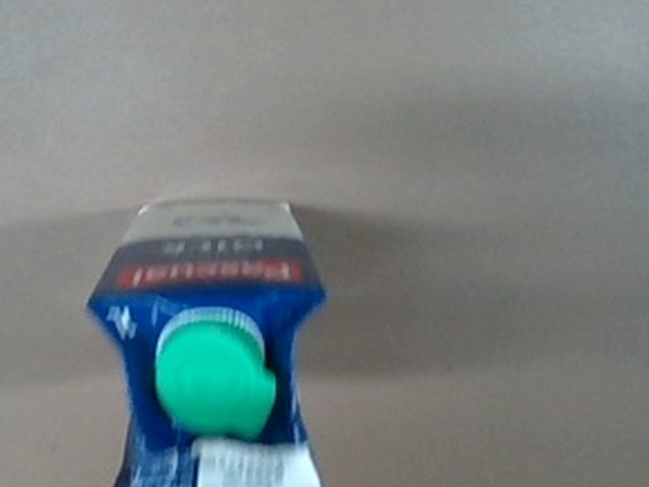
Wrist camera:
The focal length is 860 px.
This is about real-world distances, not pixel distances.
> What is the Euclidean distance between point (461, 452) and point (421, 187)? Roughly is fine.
14 centimeters
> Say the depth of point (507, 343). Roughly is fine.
46 centimeters
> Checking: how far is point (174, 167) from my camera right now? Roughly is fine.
42 centimeters
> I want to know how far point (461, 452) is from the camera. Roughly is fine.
46 centimeters
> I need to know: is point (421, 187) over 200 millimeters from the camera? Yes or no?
Yes
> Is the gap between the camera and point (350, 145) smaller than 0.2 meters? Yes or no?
No
